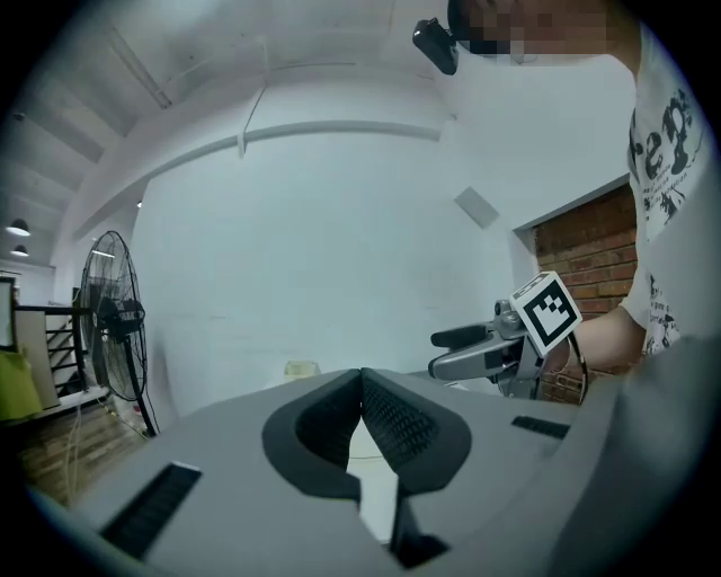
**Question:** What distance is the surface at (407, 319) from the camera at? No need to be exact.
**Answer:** I'd estimate 0.77 m.

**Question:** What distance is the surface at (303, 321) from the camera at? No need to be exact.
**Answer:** I'd estimate 0.73 m.

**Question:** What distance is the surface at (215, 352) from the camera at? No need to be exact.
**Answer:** I'd estimate 0.68 m.

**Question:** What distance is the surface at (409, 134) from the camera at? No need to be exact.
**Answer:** I'd estimate 0.86 m.

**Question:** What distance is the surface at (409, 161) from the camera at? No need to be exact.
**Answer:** I'd estimate 0.85 m.

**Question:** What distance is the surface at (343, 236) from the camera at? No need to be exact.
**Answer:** I'd estimate 0.78 m.

